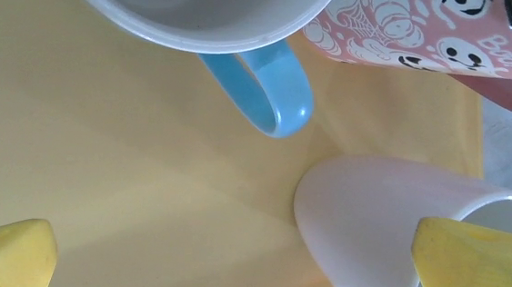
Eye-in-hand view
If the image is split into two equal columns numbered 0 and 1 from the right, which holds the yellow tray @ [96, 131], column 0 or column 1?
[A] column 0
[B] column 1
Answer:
B
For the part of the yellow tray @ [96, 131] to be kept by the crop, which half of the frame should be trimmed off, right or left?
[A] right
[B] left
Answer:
A
